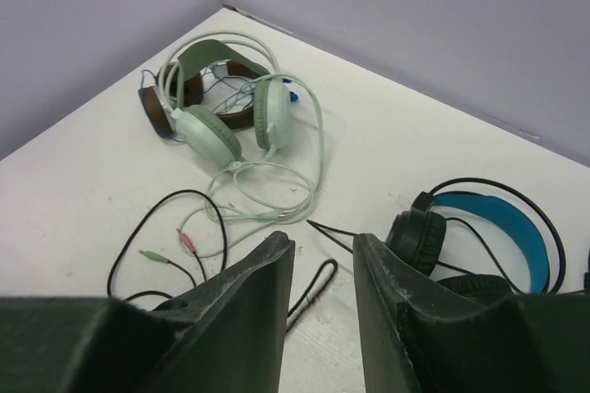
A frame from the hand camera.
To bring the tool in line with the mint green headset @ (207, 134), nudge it left.
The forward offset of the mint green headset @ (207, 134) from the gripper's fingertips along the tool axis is 0.289 m.
